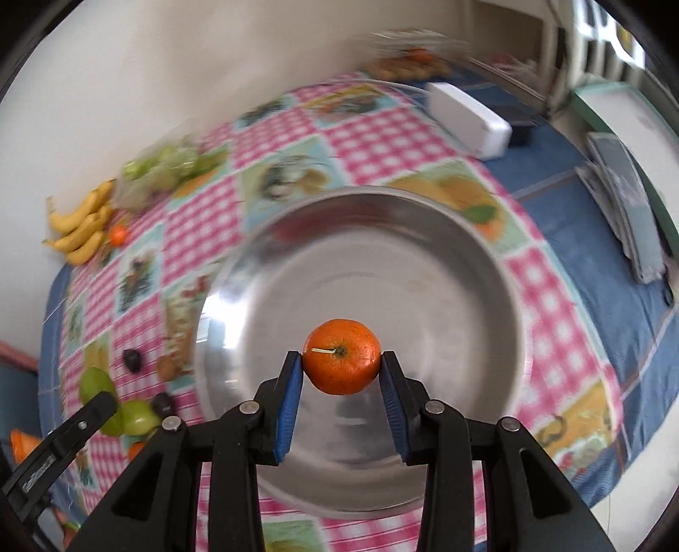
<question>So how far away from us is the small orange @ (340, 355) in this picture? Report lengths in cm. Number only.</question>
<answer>11.2</answer>
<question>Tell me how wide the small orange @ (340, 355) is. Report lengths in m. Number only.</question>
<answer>0.036</answer>
